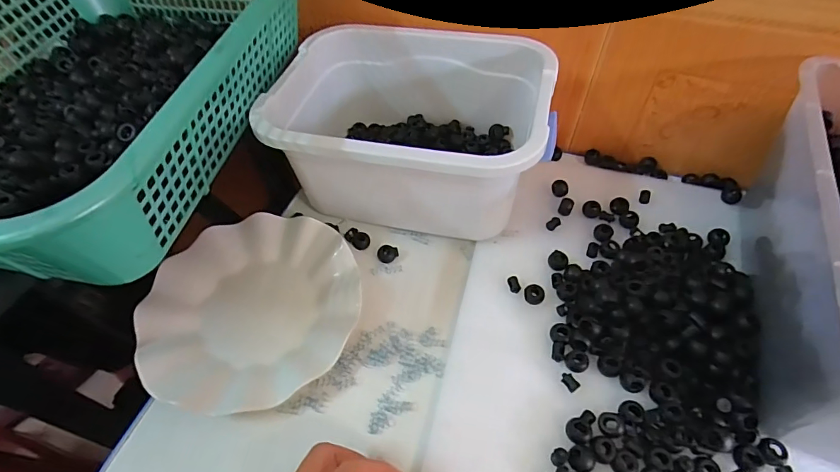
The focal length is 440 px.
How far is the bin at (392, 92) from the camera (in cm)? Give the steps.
Endpoints: (253, 132), (550, 132)
Real size ≈ 28.9 cm
Size in the image = 550 - 253 = 297 px
Distance from the camera = focal length * real size / size in the image = 440 * 28.9 / 297 = 42.8 cm
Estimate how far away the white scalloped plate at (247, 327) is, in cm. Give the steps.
Endpoints: (134, 314), (360, 314)
Real size ≈ 19.3 cm
Size in the image = 360 - 134 = 226 px
Distance from the camera = focal length * real size / size in the image = 440 * 19.3 / 226 = 37.6 cm
